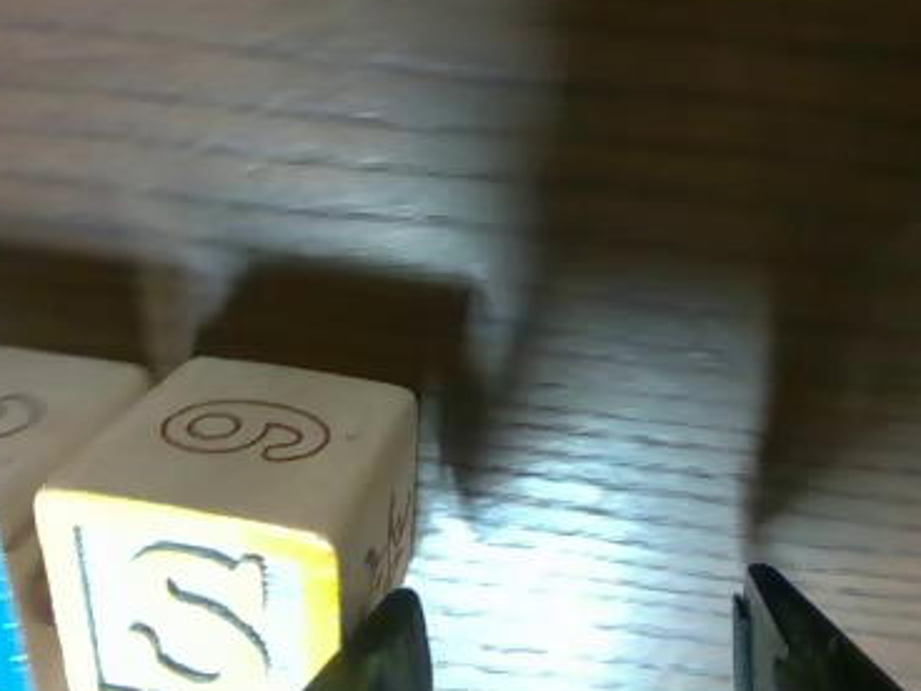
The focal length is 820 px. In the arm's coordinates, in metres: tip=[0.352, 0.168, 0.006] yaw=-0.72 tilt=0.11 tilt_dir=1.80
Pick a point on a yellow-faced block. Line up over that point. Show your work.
Yellow-faced block: at (226, 516)
Going straight down, the gripper lands at: (570, 561)
Gap right in the image ≈ -0.031 m
Gap up in the image ≈ 0.023 m
Image right, in the arm's axes = (cos(yaw), sin(yaw)) = (cos(-0.72), sin(-0.72)) = (0.752, -0.659)
Image up, in the arm's axes = (-sin(yaw), cos(yaw)) = (0.659, 0.752)
Move = gap right × image right + gap up × image up = -0.031 × (0.752, -0.659) + 0.023 × (0.659, 0.752) = (-0.008, 0.038) m
Target = tip + move = (0.352, 0.168) + (-0.008, 0.038) = (0.344, 0.206) m
Length of the move = √((-0.008)² + 0.038²) = 0.039 m
Lined up already (within 0.02 m)? 0.039 ≥ 0.02, so no
